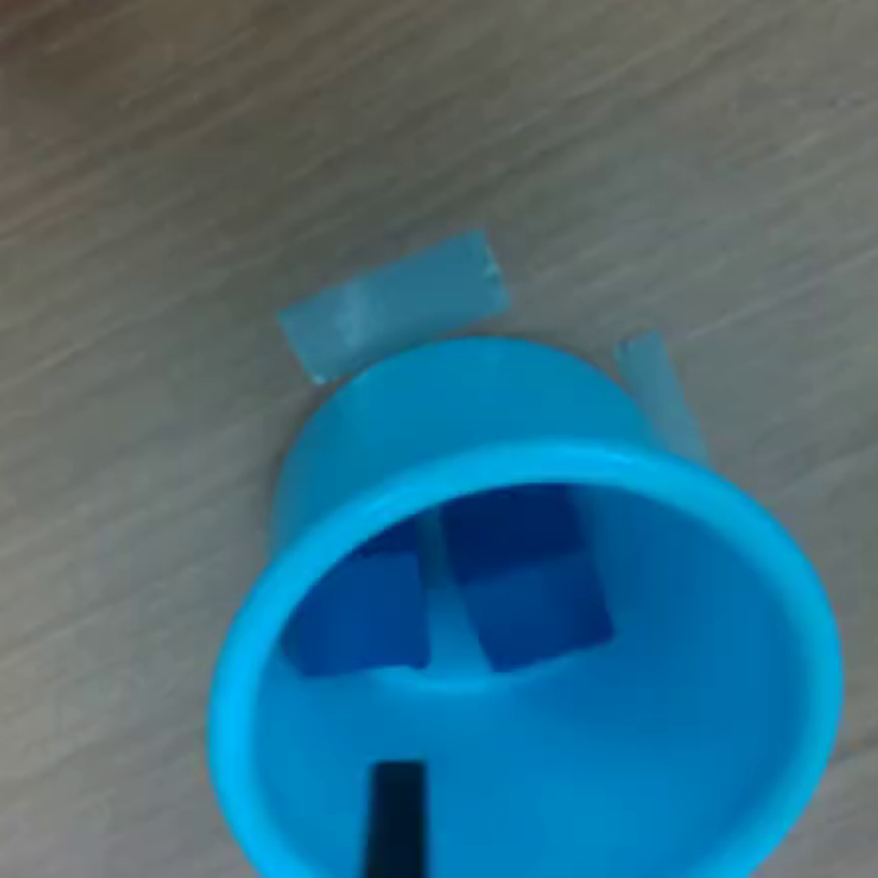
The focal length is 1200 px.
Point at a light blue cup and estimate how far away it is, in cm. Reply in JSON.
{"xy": [663, 750], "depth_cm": 22.8}
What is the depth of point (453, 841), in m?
0.229
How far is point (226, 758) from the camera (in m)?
0.186
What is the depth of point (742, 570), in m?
0.192
